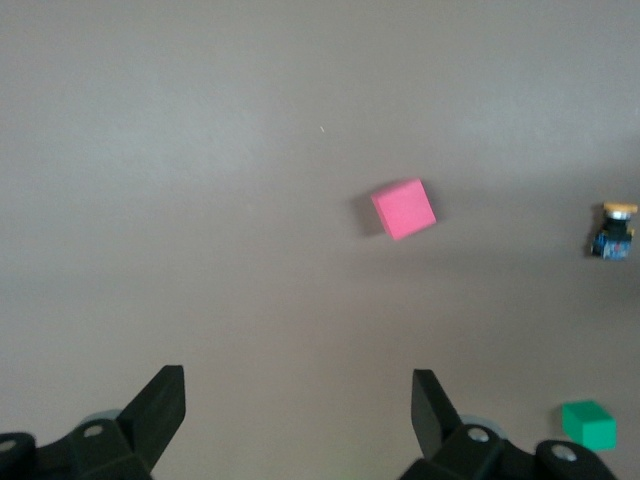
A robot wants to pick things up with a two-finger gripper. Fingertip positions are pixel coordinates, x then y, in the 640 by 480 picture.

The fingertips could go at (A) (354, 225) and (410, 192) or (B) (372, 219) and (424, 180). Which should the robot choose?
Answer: B

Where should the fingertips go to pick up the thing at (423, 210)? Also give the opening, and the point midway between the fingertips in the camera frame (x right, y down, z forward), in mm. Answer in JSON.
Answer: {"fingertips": [[374, 219], [429, 195]], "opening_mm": 81, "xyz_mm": [106, -50, 523]}

